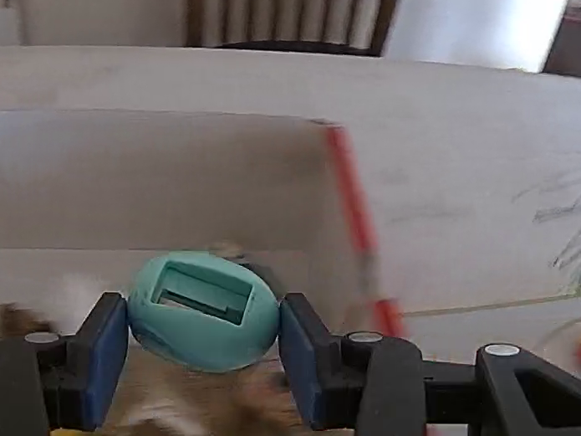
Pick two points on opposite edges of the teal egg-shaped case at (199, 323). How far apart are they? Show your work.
True size ≈ 2.8 cm
Opposite edges: (184, 367), (223, 259)
Size in pixels = √((223 - 184)² + (367 - 259)²) = 115 px
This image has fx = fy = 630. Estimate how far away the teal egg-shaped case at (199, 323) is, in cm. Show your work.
Distance from the camera = focal length · true size / size in pixels = 630 · 2.8 / 115 = 15.3 cm
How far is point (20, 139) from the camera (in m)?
0.35
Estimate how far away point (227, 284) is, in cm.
15.3
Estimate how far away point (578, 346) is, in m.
0.37
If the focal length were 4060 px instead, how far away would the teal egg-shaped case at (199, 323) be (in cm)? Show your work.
Distance from the camera = focal length · true size / size in pixels = 4060 · 2.8 / 115 = 98.9 cm
